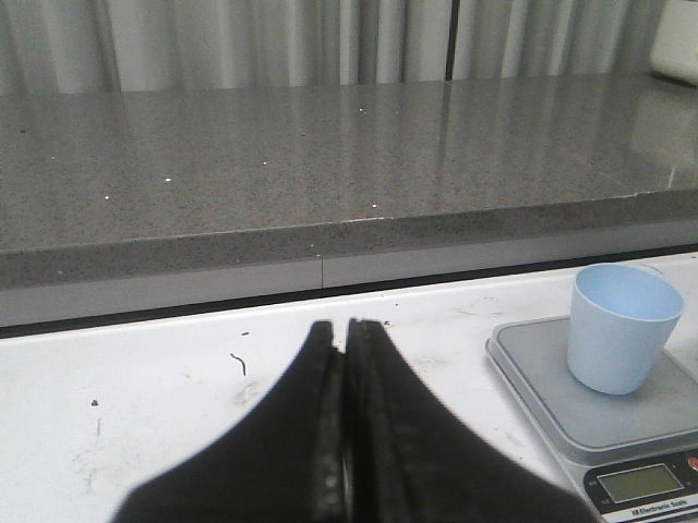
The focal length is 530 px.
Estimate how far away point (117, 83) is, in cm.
109.4
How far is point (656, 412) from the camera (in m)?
0.41
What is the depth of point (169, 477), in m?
0.06
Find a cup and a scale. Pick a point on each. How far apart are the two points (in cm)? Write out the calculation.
Cup: at (626, 332), depth ~ 38.0 cm
Scale: at (626, 449), depth ~ 38.2 cm
Offset across the image ~ 8.3 cm
Depth offset = 38.2 - 38.0 = 0.2 cm
Straight-line distance = sqrt(offset across the image**2 + depth offset**2) = sqrt(8.3**2 + 0.2**2) = 8.3 cm
